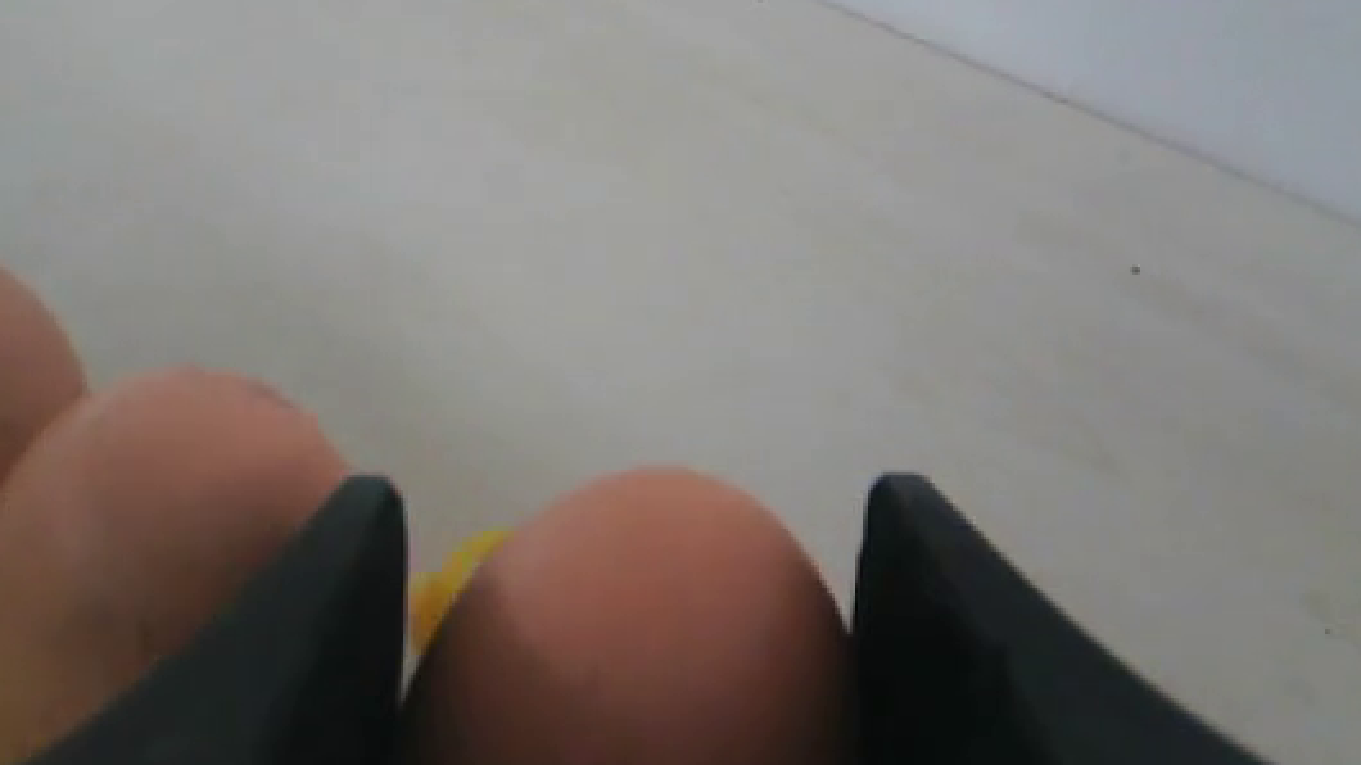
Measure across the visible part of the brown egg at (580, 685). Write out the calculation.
Real size ~ 3.8 cm
Opposite edges: (414, 685), (853, 685)
Size in the image = 853 - 414 = 439 px
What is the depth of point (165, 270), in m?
0.340
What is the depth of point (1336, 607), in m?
0.278
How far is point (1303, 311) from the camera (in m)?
0.360
